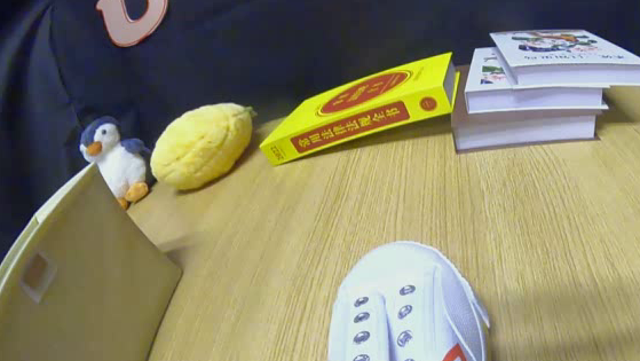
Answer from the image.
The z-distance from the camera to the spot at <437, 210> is 30.8 centimetres.
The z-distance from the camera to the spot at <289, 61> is 74.8 centimetres.
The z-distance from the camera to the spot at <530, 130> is 35.3 centimetres.
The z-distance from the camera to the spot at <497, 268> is 22.1 centimetres.
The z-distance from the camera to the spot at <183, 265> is 41.6 centimetres.
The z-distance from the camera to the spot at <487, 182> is 31.8 centimetres.
